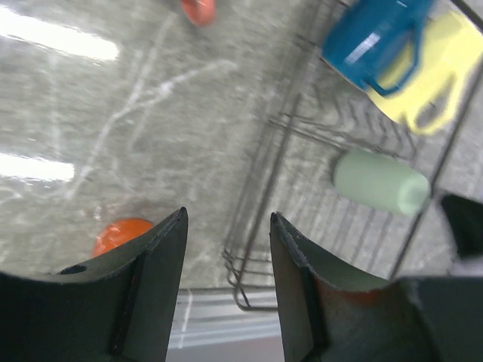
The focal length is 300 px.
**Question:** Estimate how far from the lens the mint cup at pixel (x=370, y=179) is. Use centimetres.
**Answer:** 38.8 centimetres.

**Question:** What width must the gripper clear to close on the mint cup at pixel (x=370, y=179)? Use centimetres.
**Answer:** 6.8 centimetres.

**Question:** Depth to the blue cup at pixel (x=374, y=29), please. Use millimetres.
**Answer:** 289 millimetres.

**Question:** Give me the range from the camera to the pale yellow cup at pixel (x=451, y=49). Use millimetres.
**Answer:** 302 millimetres.

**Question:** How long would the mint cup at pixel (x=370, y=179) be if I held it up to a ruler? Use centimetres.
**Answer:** 12.6 centimetres.

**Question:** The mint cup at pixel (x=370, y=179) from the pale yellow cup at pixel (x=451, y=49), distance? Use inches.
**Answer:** 6.5 inches.

